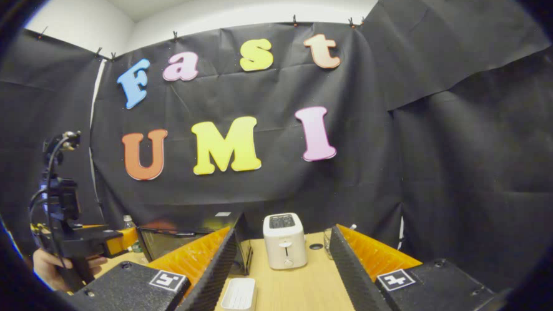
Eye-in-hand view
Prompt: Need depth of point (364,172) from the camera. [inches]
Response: About 37.1 inches.

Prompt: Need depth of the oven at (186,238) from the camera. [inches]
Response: About 19.1 inches.

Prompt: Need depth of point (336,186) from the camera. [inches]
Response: About 37.4 inches.

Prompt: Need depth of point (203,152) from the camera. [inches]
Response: About 38.8 inches.

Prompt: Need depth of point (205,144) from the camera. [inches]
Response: About 38.9 inches.

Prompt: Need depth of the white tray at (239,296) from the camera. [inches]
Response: About 14.0 inches.

